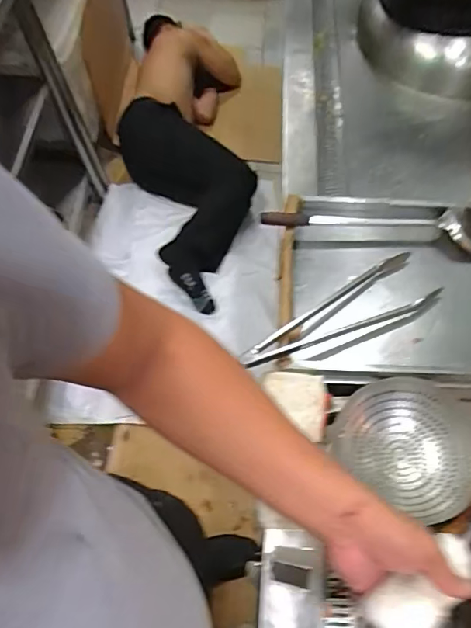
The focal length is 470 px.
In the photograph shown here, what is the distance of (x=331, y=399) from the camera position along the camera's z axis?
790 millimetres

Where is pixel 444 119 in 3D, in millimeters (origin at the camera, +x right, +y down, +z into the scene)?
(550, -492, 1231)

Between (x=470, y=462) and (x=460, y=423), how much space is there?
72 millimetres

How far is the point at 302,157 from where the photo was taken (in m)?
1.111

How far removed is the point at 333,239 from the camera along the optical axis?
930 mm

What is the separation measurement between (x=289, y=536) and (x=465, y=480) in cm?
30.2

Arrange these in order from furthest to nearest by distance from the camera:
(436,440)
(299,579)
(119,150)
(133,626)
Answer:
(119,150)
(436,440)
(299,579)
(133,626)

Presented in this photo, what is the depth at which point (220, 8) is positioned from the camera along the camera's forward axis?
2.470 m

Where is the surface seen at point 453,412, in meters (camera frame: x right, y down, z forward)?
(0.384, 0.175, 0.761)

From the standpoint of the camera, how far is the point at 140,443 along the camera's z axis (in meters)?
1.508

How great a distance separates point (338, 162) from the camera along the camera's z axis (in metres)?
1.238

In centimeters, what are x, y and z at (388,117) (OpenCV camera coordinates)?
(41.4, -50.5, 127.3)

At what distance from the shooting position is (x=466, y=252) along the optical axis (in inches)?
34.73

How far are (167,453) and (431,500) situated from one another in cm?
97.1

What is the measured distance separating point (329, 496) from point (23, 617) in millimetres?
254

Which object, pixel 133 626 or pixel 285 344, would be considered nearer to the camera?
pixel 133 626

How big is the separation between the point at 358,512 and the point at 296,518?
0.057 m

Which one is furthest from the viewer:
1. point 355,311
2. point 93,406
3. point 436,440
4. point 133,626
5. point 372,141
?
point 93,406

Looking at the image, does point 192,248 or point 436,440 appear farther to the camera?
point 192,248

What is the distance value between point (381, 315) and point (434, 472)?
0.927 feet

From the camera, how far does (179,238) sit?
1892mm

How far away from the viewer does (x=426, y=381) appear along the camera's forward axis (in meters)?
0.746

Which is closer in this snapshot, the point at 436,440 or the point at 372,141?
the point at 436,440
